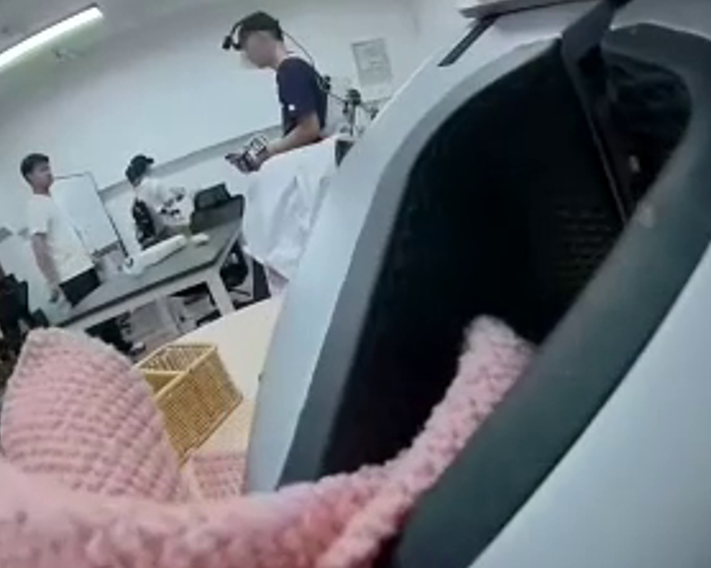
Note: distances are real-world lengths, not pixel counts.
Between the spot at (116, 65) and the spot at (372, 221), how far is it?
About 5.329 metres
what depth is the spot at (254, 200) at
About 1.356 metres
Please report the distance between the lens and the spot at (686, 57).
About 0.044 metres
